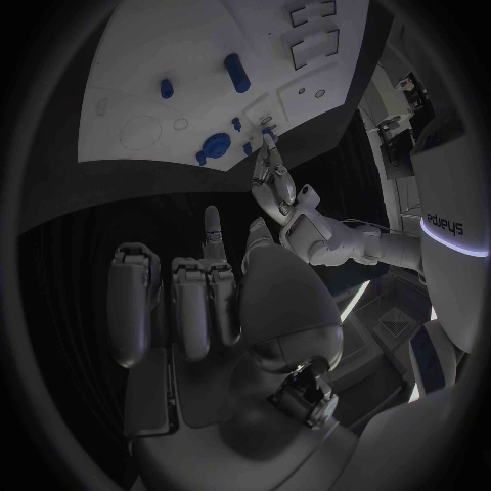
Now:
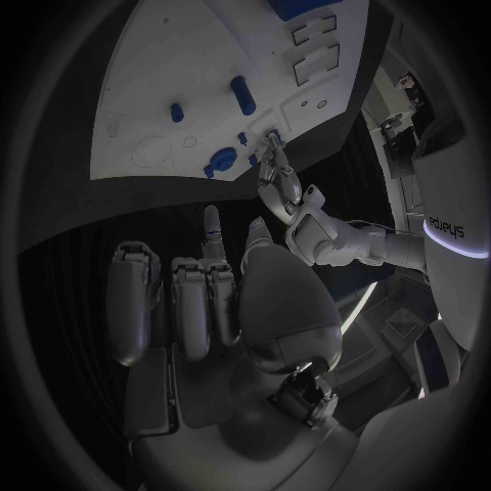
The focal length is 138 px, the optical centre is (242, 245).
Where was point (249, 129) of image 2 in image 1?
[243, 114]
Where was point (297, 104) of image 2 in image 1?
[294, 91]
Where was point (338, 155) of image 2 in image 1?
[334, 153]
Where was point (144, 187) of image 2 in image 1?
[134, 172]
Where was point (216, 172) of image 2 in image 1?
[209, 159]
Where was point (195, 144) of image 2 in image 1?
[187, 127]
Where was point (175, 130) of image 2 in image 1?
[165, 110]
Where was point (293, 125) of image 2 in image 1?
[289, 114]
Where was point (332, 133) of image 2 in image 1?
[330, 127]
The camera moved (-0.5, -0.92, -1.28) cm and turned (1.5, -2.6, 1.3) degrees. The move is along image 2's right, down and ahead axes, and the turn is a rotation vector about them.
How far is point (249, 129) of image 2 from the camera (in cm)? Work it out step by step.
Match in image 1: (243, 114)
Lens distortion: too large to triangulate
Depth: about 22.5 cm
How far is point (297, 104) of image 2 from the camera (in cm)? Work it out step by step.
Match in image 1: (294, 91)
Lens distortion: too large to triangulate
Depth: about 18.3 cm
